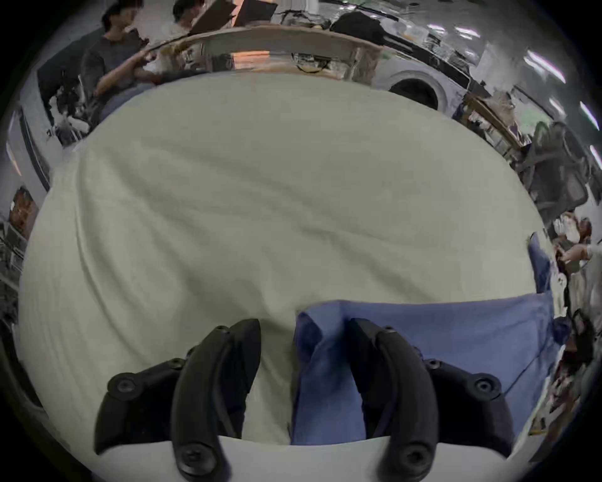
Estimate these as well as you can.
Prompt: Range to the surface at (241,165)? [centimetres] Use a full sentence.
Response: The range from the camera to the surface at (241,165) is 14.5 cm.

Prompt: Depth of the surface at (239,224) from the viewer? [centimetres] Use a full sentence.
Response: Seen from the camera, the surface at (239,224) lies at a depth of 11.8 cm.

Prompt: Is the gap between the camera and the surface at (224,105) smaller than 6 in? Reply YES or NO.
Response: NO

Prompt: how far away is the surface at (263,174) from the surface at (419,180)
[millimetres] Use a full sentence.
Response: A straight line from the surface at (419,180) to the surface at (263,174) would be 172 mm long.

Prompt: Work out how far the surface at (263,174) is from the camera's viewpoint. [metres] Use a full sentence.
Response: From where the picture was taken, the surface at (263,174) is about 0.142 m away.

